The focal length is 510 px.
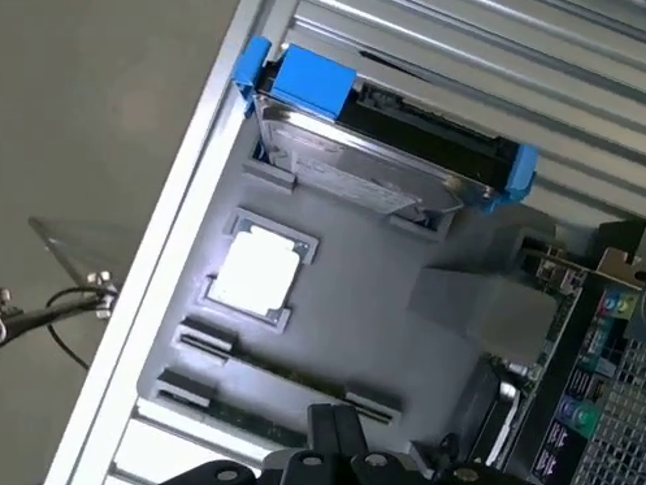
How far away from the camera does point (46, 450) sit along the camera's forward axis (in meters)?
1.159

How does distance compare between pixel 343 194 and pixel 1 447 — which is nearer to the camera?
pixel 343 194

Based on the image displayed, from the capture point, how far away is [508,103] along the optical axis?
0.350 metres

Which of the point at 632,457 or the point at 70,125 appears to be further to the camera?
the point at 70,125

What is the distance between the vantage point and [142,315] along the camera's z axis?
33.7 centimetres

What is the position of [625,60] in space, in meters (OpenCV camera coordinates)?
(0.206, -0.124, 0.354)

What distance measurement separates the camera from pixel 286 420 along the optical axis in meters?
0.328

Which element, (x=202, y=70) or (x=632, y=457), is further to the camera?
(x=202, y=70)

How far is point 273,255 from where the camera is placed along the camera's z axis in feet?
1.034

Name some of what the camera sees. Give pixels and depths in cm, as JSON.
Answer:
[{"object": "ram", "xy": [282, 367], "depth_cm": 32.7}]

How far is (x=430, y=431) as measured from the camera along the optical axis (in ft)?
1.092

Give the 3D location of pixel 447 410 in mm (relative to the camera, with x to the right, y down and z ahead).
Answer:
(79, 107, 334)

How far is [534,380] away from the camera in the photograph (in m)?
0.254

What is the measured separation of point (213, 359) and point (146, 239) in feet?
0.303

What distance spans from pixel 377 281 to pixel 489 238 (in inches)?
3.07

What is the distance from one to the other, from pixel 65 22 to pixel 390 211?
124.5 centimetres

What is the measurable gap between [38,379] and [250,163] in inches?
44.71

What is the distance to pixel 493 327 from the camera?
7.74 inches
